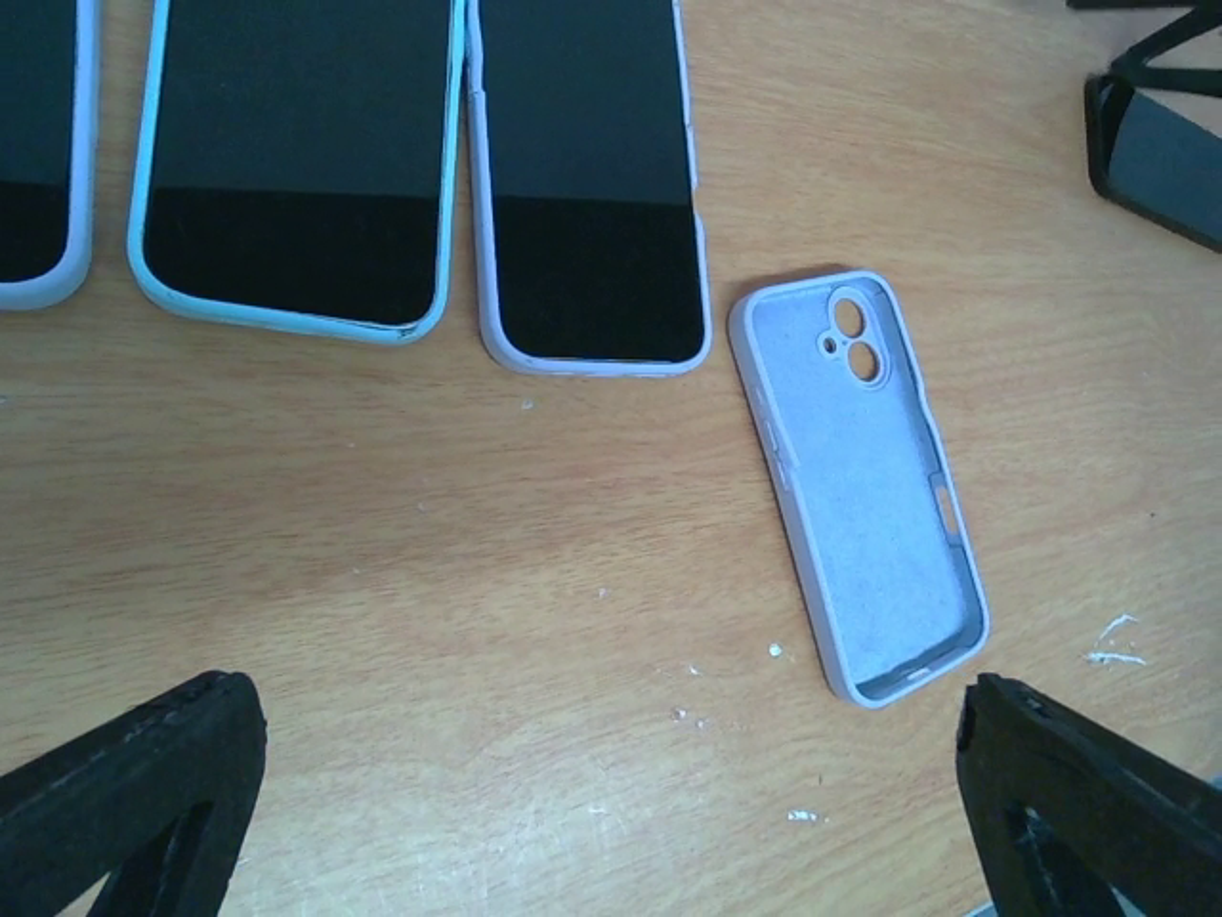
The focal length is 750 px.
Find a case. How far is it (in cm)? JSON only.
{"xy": [875, 530], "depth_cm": 27.7}
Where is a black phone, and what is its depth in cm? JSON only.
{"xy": [48, 86], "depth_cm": 16.7}
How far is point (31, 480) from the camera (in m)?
0.166
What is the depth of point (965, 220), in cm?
33.5
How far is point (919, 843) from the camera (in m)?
0.272
